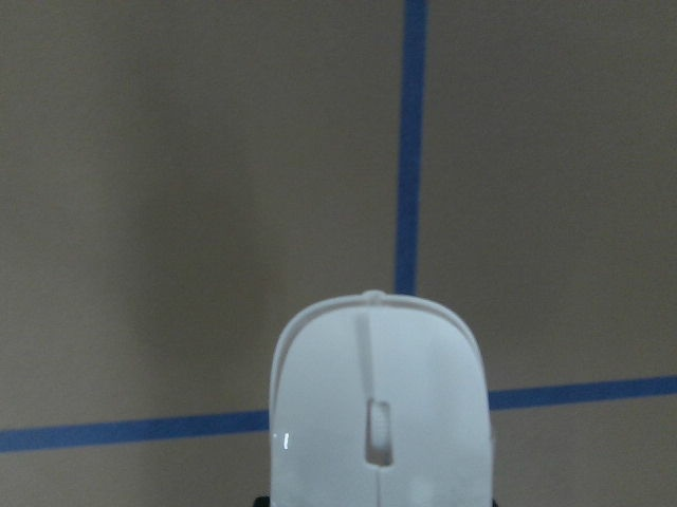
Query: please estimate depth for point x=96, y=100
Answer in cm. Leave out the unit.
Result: 19.7
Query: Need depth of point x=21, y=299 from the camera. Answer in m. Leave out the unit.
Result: 0.210
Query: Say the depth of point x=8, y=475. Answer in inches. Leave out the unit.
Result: 8.7
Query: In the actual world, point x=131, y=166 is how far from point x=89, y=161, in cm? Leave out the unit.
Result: 1.7
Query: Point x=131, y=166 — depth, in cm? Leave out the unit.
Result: 20.4
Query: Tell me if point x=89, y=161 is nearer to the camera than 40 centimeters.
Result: Yes.
